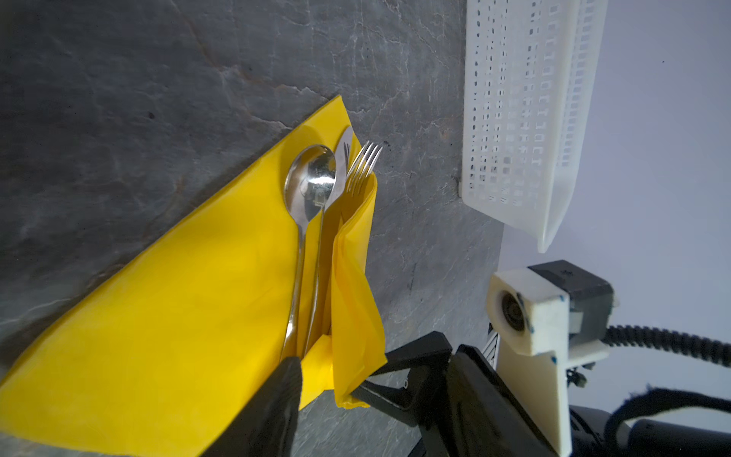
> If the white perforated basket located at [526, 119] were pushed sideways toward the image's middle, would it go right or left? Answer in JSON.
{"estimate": "left"}
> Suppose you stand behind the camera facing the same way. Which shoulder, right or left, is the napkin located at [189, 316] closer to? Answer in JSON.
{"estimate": "left"}
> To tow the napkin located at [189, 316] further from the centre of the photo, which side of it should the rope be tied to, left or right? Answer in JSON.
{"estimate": "left"}
